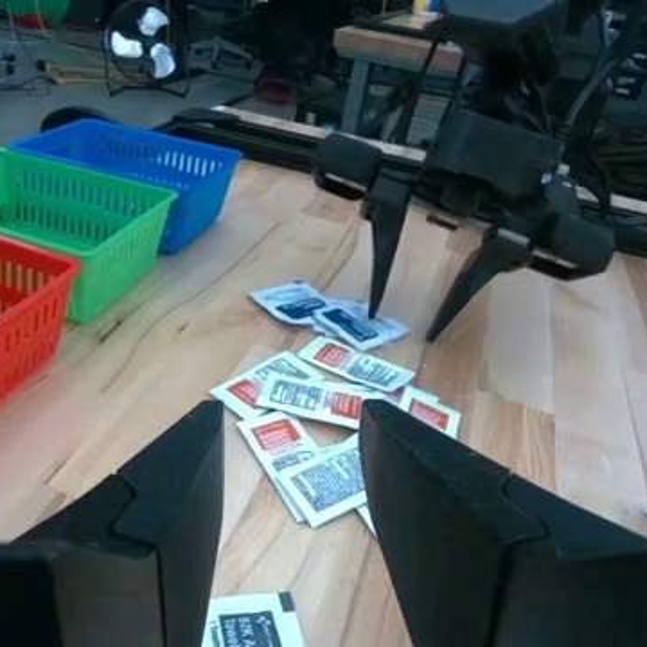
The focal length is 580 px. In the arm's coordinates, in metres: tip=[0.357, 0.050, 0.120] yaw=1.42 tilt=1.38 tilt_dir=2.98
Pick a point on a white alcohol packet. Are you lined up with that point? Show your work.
White alcohol packet: pixel (252, 620)
Where the gripper would land if it went straight down: below the image
Offset right in the image ~ 0.003 m
Offset up in the image ~ 0.043 m
Image right, in the arm's axes = (cos(yaw), sin(yaw)) = (cos(1.42), sin(1.42)) = (0.150, 0.989)
Image up, in the arm's axes = (-sin(yaw), cos(yaw)) = (-0.989, 0.150)
Move = offset right * image right + offset up * image up = 0.003 * (0.150, 0.989) + 0.043 * (-0.989, 0.150) = (-0.042, 0.009) m
New position = tip + move = (0.357, 0.050) + (-0.042, 0.009) = (0.315, 0.059) m
Distance to move = sqrt((-0.042)**2 + 0.009**2) = 0.043 m
Lined up (within 0.02 m)? 0.043 >= 0.02, so no
